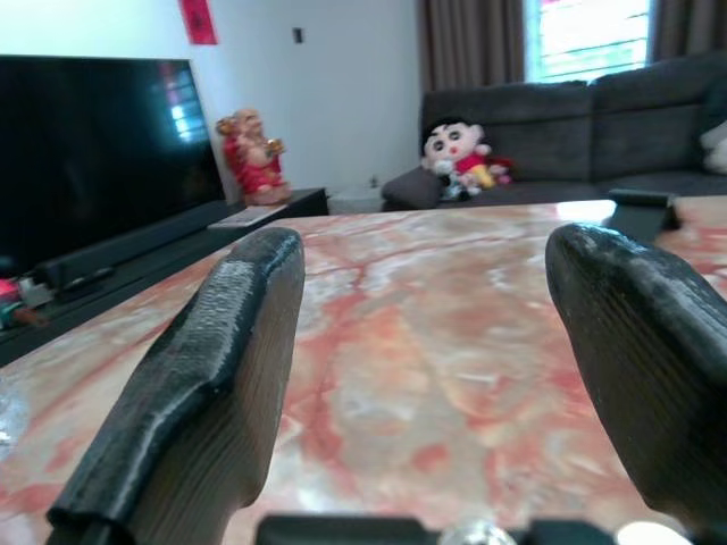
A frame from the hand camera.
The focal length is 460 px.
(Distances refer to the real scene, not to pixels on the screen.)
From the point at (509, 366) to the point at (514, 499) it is 132 mm.
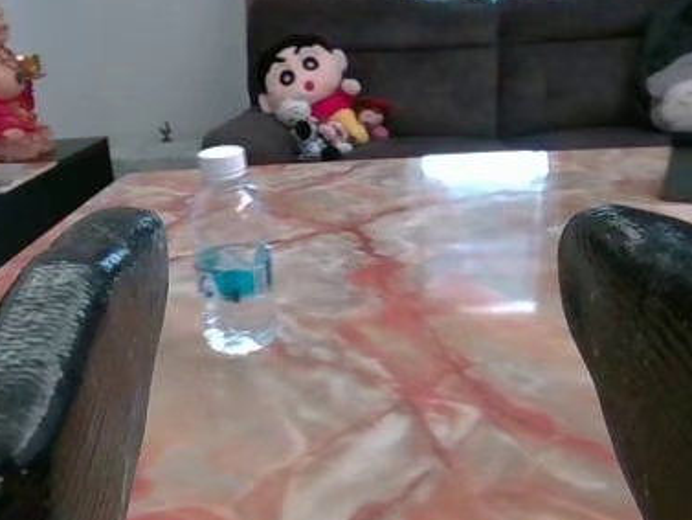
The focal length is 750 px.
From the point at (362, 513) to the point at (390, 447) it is 54 mm.
